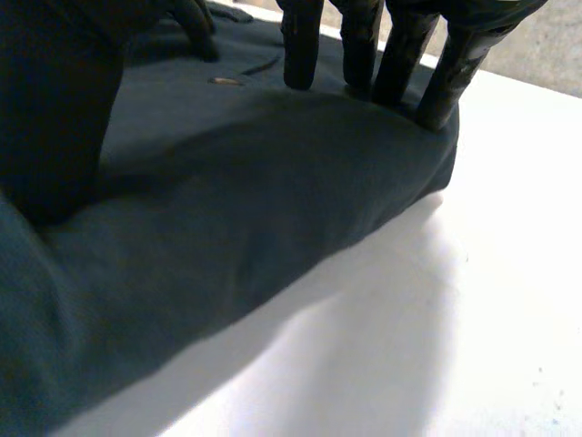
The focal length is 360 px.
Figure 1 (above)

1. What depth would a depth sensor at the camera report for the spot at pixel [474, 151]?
The depth is 28.3 centimeters.
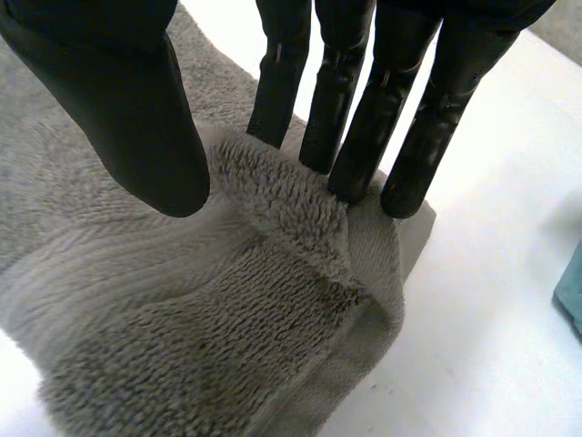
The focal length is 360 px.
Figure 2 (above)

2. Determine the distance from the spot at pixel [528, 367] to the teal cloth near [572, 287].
Just about 6.4 centimeters.
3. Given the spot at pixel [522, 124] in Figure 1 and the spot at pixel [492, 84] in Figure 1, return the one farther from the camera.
The spot at pixel [492, 84] in Figure 1 is more distant.
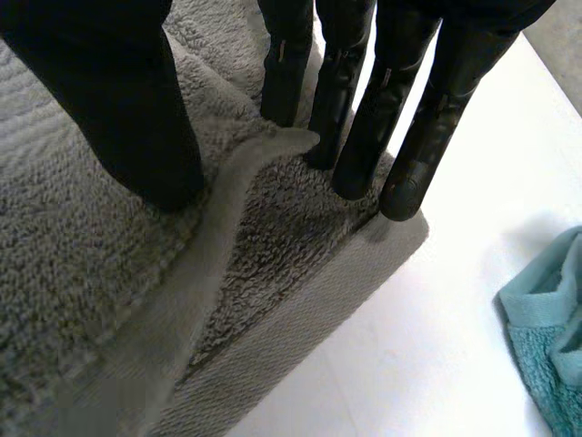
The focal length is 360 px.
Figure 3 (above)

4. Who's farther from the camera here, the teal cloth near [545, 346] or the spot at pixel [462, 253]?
It would be the spot at pixel [462, 253].
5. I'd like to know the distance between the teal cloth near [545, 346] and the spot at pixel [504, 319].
About 2.3 centimeters.
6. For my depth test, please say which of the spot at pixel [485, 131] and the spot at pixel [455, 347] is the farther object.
The spot at pixel [485, 131] lies farther out.
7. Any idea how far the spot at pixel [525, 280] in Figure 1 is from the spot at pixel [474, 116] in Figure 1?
Approximately 24.0 centimeters.
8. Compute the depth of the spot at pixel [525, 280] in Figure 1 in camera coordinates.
The depth is 16.7 centimeters.
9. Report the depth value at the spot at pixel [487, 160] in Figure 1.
It's roughly 27.2 centimeters from the lens.
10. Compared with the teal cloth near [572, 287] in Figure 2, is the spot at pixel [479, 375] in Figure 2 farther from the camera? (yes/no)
No
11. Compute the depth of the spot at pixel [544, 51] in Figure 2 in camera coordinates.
Roughly 47.3 centimeters.
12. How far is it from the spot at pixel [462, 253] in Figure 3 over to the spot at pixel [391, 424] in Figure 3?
Roughly 10.7 centimeters in a straight line.
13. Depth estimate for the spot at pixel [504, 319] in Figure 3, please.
Looks like 19.5 centimeters.
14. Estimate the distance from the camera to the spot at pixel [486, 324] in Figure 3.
Roughly 18.6 centimeters.
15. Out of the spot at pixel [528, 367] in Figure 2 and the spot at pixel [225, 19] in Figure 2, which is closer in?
Should be the spot at pixel [528, 367] in Figure 2.
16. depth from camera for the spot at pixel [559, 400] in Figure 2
17.3 centimeters.
